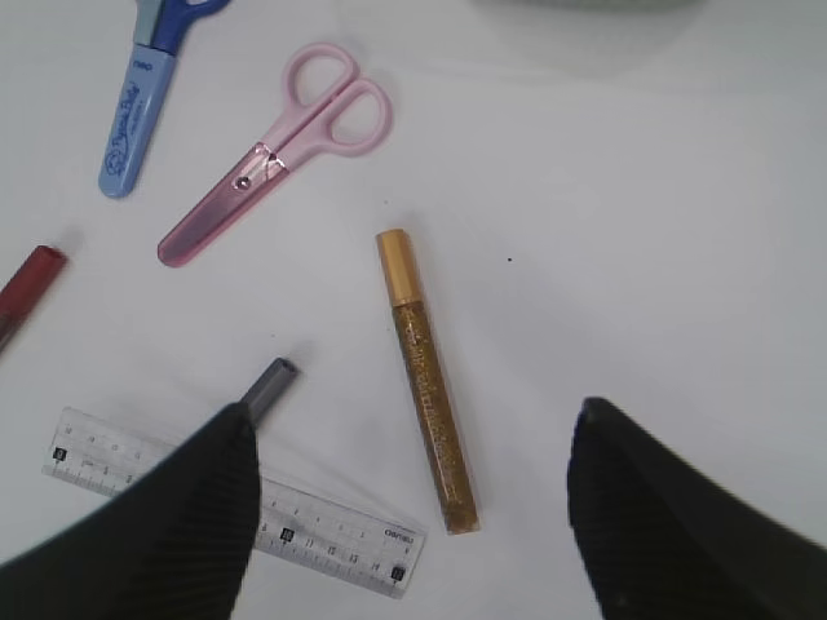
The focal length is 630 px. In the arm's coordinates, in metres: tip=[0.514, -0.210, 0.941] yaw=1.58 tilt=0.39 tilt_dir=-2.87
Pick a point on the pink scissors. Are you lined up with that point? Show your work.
Pink scissors: at (300, 134)
Going straight down, the gripper lands at: (441, 327)
Offset right in the image ≈ -0.061 m
Offset up in the image ≈ 0.085 m
Image right, in the arm's axes = (cos(yaw), sin(yaw)) = (cos(1.58), sin(1.58)) = (-0.009, 1.000)
Image up, in the arm's axes = (-sin(yaw), cos(yaw)) = (-1.000, -0.009)
Move = offset right × image right + offset up × image up = -0.061 × (-0.009, 1.000) + 0.085 × (-1.000, -0.009) = (-0.084, -0.062) m
Target = tip + move = (0.514, -0.210) + (-0.084, -0.062) = (0.430, -0.272) m
Distance to move = √((-0.084)² + (-0.062)²) = 0.104 m
Lined up (within 0.02 m)? 0.104 ≥ 0.02, so no
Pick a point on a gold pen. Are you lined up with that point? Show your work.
Gold pen: at (429, 390)
Going straight down, the gripper lands at: (441, 327)
Offset right in the image ≈ -0.004 m
Offset up in the image ≈ -0.025 m
Image right, in the arm's axes = (cos(yaw), sin(yaw)) = (cos(1.58), sin(1.58)) = (-0.009, 1.000)
Image up, in the arm's axes = (-sin(yaw), cos(yaw)) = (-1.000, -0.009)
Move = offset right × image right + offset up × image up = -0.004 × (-0.009, 1.000) + (-0.025) × (-1.000, -0.009) = (0.025, -0.004) m
Target = tip + move = (0.514, -0.210) + (0.025, -0.004) = (0.539, -0.214) m
Distance to move = √(0.025² + (-0.004)²) = 0.025 m
Lined up (within 0.02 m)? 0.025 ≥ 0.02, so no
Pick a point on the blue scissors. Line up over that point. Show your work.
Blue scissors: at (145, 93)
Going straight down, the gripper lands at: (441, 327)
Offset right in the image ≈ -0.130 m
Offset up in the image ≈ 0.103 m
Image right, in the arm's axes = (cos(yaw), sin(yaw)) = (cos(1.58), sin(1.58)) = (-0.009, 1.000)
Image up, in the arm's axes = (-sin(yaw), cos(yaw)) = (-1.000, -0.009)
Move = offset right × image right + offset up × image up = -0.130 × (-0.009, 1.000) + 0.103 × (-1.000, -0.009) = (-0.102, -0.131) m
Target = tip + move = (0.514, -0.210) + (-0.102, -0.131) = (0.412, -0.341) m
Distance to move = √((-0.102)² + (-0.131)²) = 0.166 m
Lined up before the move (within 0.02 m)? 0.166 ≥ 0.02, so no
